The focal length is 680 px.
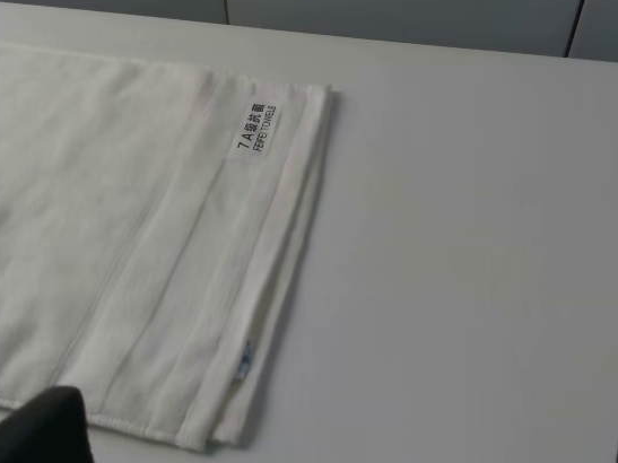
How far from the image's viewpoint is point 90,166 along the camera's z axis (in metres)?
0.539

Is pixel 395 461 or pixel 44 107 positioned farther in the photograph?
pixel 44 107

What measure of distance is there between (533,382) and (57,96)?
1.478 ft

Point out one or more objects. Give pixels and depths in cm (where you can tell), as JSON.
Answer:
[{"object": "small dark-text label", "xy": [255, 130], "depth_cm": 56.6}, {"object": "woven band", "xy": [194, 261]}]

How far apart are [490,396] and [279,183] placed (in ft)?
0.732

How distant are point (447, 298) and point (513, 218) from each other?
9.2cm

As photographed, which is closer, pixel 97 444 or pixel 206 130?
pixel 97 444

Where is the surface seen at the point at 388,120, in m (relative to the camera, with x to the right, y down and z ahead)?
(0.067, -0.094, 0.574)

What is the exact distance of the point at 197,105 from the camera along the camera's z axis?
0.589 metres

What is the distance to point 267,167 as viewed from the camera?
0.536 metres

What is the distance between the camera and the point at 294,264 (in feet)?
1.545

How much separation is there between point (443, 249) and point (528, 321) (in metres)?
0.077

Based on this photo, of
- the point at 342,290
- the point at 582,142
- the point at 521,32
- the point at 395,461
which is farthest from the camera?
the point at 521,32

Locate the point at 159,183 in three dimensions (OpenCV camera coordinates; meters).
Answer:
(-0.114, -0.037, 0.526)

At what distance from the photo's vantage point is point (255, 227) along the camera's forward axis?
493 millimetres

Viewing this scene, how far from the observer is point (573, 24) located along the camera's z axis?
772 mm

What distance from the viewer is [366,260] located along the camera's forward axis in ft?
1.552

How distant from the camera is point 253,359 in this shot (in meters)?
0.421
